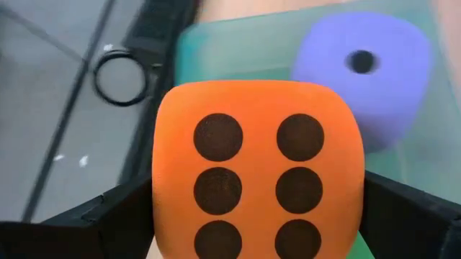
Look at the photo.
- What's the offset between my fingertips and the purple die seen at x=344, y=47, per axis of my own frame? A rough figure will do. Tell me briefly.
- 58 mm right, 55 mm up and 54 mm forward.
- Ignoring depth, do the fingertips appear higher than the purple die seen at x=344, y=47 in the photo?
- No.
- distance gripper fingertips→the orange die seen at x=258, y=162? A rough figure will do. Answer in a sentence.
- That's about 34 mm.
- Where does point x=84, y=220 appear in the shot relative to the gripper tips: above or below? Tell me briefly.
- In the shot, point x=84, y=220 is below the gripper tips.
